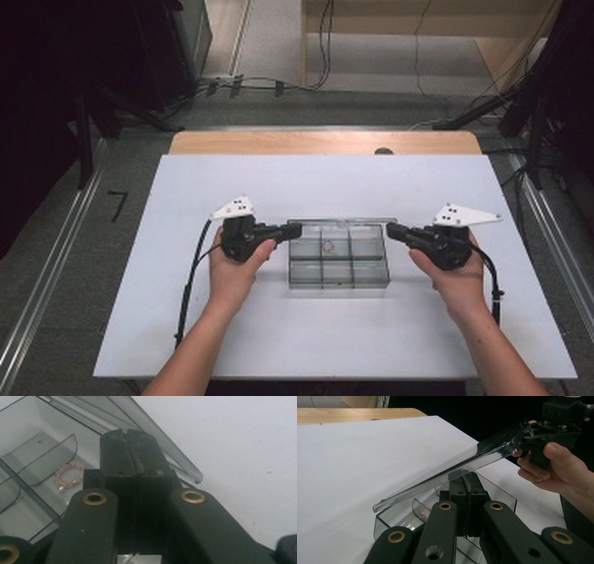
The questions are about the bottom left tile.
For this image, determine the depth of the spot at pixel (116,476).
Approximately 3.1 in.
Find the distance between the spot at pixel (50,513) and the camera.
Approximately 7.8 in.
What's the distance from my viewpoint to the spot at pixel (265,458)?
Approximately 9.5 in.
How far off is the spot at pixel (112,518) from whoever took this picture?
Approximately 2.5 in.
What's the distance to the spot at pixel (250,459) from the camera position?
Approximately 9.5 in.
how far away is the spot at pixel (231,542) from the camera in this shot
Approximately 2.4 in.
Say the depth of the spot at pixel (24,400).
Approximately 9.5 in.
